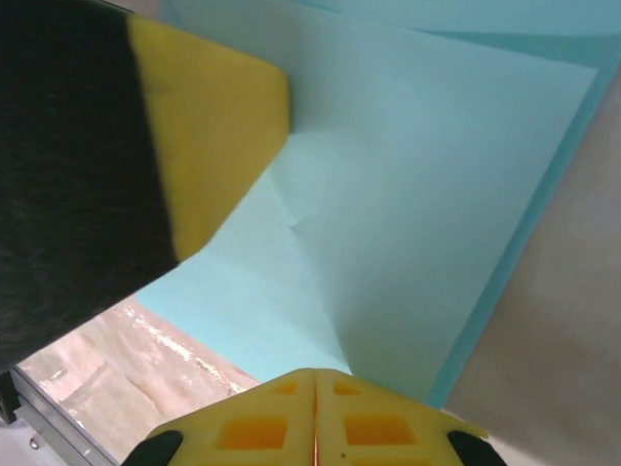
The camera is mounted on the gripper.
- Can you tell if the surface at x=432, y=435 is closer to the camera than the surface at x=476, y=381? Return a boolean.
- true
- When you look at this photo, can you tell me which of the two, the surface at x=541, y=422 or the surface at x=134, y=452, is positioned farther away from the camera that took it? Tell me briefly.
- The surface at x=541, y=422 is further.
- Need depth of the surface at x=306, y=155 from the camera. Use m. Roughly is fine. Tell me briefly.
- The surface at x=306, y=155 sits about 0.09 meters away.
